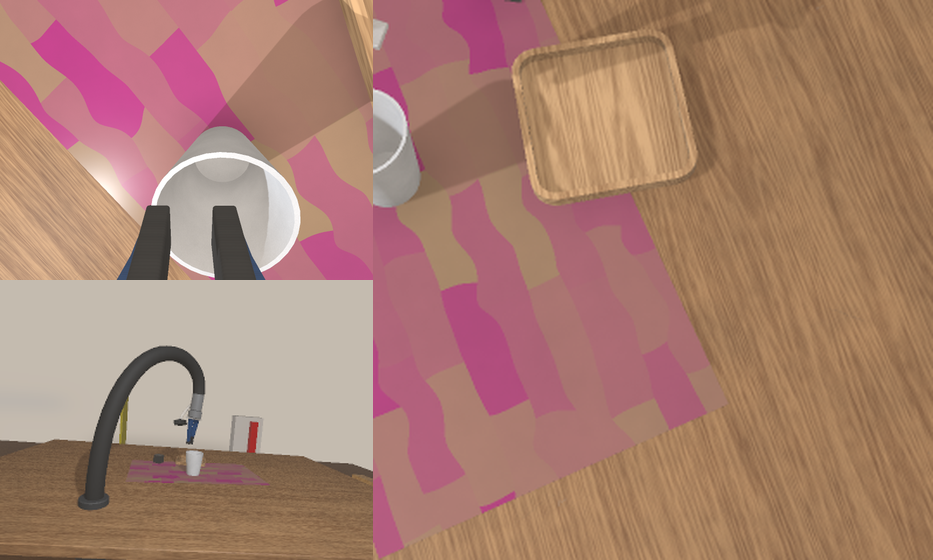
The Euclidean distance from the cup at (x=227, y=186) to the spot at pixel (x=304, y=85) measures 111 mm.
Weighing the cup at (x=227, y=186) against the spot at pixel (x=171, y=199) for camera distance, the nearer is the spot at pixel (x=171, y=199).
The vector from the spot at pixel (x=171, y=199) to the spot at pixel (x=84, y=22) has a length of 169 mm.
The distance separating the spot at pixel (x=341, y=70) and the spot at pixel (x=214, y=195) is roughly 148 mm.
